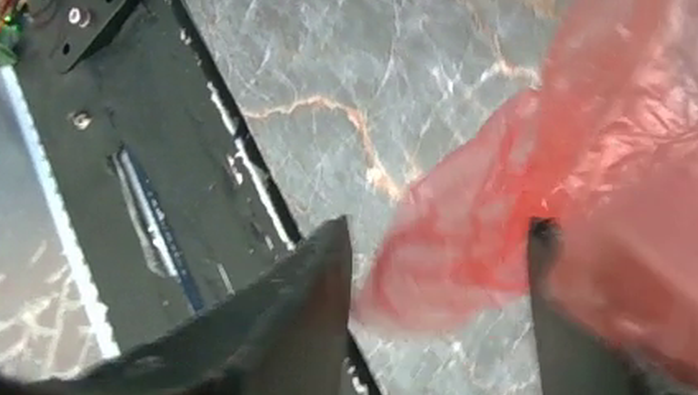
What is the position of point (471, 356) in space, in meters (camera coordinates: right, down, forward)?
(0.044, 0.056, 0.251)

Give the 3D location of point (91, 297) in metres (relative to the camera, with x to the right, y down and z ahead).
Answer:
(-0.124, 0.048, 0.373)

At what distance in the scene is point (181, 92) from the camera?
1.130ft

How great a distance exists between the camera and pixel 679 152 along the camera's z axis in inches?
8.23

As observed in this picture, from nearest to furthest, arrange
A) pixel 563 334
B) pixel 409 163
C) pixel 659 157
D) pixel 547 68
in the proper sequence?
pixel 563 334
pixel 659 157
pixel 547 68
pixel 409 163

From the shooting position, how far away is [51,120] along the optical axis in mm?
399

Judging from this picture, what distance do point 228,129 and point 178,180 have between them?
0.120ft

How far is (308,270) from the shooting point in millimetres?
113

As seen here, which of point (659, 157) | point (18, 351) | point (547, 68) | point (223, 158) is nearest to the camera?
point (659, 157)

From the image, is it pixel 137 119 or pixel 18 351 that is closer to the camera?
pixel 137 119

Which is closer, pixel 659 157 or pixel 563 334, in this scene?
pixel 563 334

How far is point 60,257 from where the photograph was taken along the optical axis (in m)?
0.389

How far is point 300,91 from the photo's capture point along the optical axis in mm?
303

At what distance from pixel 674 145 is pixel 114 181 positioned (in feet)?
0.869

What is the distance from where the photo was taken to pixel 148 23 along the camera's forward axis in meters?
0.361

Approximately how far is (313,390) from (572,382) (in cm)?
3.6

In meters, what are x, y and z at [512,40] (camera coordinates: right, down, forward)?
(0.059, -0.056, 0.245)

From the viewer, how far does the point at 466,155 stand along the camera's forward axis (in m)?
0.255

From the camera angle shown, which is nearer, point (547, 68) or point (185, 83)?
point (547, 68)

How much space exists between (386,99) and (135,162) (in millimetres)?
143

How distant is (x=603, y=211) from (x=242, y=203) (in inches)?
6.31

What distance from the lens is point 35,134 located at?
0.410 meters
